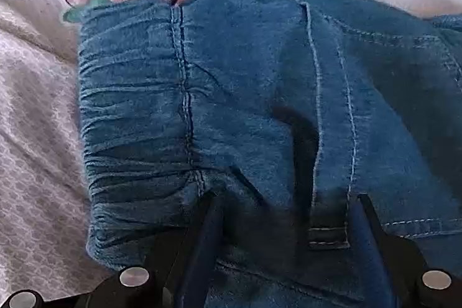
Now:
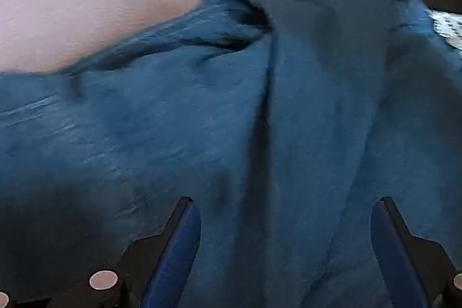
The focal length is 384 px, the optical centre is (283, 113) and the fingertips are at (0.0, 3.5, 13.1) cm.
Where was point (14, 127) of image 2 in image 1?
[414, 49]
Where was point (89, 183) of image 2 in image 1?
[457, 110]
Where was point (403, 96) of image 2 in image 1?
out of view
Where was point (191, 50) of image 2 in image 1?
out of view
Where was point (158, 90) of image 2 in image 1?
out of view
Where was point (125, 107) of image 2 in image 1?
out of view
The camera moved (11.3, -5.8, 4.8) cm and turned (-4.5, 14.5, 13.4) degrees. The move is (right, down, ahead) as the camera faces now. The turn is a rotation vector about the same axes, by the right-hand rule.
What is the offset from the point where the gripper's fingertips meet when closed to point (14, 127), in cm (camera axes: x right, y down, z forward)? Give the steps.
Same point in image 1: (414, 49)
Lens distortion: too large to triangulate
Estimated depth ≈ 14.0 cm
Right of the camera ≈ -11.9 cm
Down from the camera ≈ 0.6 cm
Offset = (right, down, depth) - fingertips = (-11.9, 0.6, 14.0) - (0.0, 3.5, 13.1) = (-11.9, -2.9, 0.9) cm
Between the fingers? no
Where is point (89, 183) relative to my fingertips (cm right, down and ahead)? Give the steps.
Same point in image 1: (457, 110)
Lens distortion: too large to triangulate
Estimated depth ≈ 14.2 cm
Right of the camera ≈ -8.0 cm
Down from the camera ≈ 2.9 cm
Offset = (right, down, depth) - fingertips = (-8.0, 2.9, 14.2) - (0.0, 3.5, 13.1) = (-8.0, -0.6, 1.1) cm
Between the fingers? no
